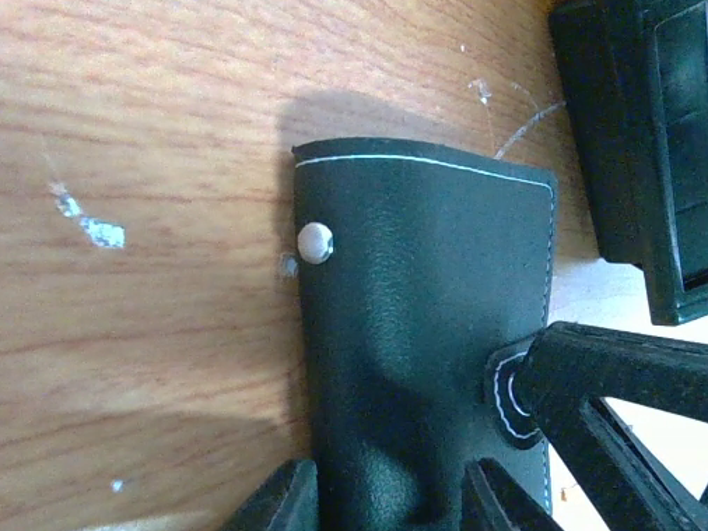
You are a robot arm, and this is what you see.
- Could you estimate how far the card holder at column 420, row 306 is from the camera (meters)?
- about 0.097 meters
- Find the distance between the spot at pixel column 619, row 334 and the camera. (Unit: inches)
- about 4.3 inches
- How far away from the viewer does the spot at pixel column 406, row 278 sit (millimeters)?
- about 96 millimeters
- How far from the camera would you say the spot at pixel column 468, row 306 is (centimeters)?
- about 10.8 centimeters
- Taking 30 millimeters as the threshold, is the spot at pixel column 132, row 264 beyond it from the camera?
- yes
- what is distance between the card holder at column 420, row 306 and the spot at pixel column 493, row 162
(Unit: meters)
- about 0.036 meters
